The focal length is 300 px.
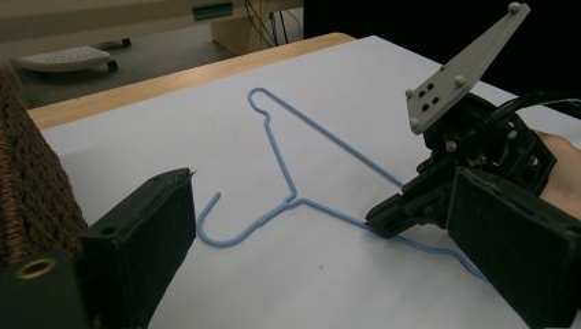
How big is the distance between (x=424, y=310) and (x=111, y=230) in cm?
23.9

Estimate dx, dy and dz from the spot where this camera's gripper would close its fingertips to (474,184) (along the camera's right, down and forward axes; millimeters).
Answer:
(41, -2, -32)

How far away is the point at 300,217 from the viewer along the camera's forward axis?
28.6 cm

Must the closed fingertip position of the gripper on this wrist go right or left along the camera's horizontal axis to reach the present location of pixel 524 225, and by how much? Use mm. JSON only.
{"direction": "right", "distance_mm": 43}

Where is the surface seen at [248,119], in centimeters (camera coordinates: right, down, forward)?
(-5.6, -6.0, 39.6)

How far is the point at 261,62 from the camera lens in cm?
56.1

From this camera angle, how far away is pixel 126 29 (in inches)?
49.56

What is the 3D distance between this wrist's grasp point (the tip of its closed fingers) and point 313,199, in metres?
0.192

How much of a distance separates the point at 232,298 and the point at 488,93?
0.508m

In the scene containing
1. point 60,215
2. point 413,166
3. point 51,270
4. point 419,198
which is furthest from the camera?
point 413,166

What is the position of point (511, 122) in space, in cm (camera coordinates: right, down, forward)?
(13.8, -2.6, 18.5)

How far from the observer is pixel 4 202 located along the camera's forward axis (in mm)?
130

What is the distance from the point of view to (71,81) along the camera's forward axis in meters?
1.529

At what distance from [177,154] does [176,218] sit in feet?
0.912

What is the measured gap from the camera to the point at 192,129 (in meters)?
0.374

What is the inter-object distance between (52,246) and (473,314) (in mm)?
282

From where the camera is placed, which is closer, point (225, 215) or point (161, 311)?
point (161, 311)

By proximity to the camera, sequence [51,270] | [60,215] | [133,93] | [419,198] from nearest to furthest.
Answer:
[51,270], [60,215], [419,198], [133,93]

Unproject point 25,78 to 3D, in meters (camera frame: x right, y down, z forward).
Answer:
(-1.370, -0.443, 1.523)

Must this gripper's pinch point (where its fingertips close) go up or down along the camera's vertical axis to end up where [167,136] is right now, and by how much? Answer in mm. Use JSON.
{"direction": "up", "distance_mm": 42}

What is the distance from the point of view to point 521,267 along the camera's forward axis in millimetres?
68

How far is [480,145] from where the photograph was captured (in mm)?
177

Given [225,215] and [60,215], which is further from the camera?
[225,215]

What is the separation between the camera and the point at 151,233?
0.070 meters

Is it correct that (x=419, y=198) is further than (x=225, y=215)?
No

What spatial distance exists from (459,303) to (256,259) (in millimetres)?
166

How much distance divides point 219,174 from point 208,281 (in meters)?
0.119
